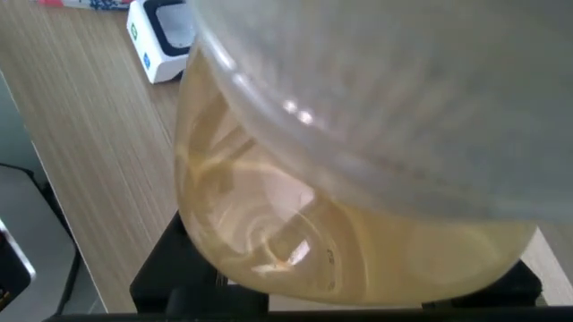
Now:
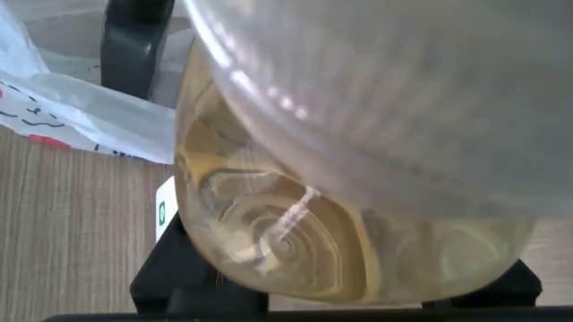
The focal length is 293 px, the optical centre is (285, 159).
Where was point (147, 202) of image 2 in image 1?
[128, 39]
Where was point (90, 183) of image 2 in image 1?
[92, 31]
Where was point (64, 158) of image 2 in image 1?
[71, 18]
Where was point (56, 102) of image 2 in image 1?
out of view
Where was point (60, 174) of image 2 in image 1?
[73, 27]
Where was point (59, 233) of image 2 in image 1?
[87, 56]
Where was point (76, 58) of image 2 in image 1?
out of view
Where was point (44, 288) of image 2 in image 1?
[92, 80]
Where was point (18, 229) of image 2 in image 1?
[66, 54]
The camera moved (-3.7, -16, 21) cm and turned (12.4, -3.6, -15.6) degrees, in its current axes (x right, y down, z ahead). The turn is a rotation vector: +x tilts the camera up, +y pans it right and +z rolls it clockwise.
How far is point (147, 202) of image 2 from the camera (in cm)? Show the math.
Match in image 1: (128, 39)
Lens distortion: small
Without the rotation = (128, 39) rotated by (-12.4, 3.6, 15.6) degrees = (187, 79)
Disparity in y = 79 - 202 = -123 px
Pixels from centre = 79 - 159 = -80 px
Depth = (focal length × move down - pixels from centre × move ahead) / disparity = (293 × (-16) - (-80) × 21) / (-123) = (-4688 - (-1680)) / (-123) = -3008 / (-123) = 24.5 cm
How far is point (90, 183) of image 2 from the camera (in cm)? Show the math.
Match in image 1: (92, 31)
Lens distortion: small
Without the rotation = (92, 31) rotated by (-12.4, 3.6, 15.6) degrees = (159, 65)
Disparity in y = 65 - 183 = -118 px
Pixels from centre = 65 - 159 = -94 px
Depth = (focal length × move down - pixels from centre × move ahead) / disparity = (293 × (-16) - (-94) × 21) / (-118) = (-4688 - (-1974)) / (-118) = -2714 / (-118) = 23.0 cm
